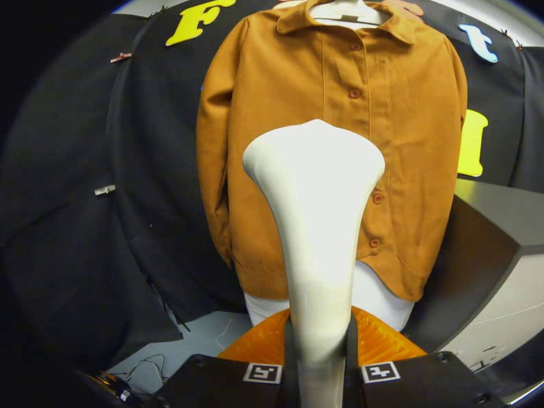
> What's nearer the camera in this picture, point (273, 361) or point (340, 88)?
Point (273, 361)
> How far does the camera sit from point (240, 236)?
348 mm
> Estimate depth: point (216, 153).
326 mm
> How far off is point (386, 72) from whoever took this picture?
240 mm
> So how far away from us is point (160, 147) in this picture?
742 mm
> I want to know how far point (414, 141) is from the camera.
259 mm
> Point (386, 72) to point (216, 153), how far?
287 mm
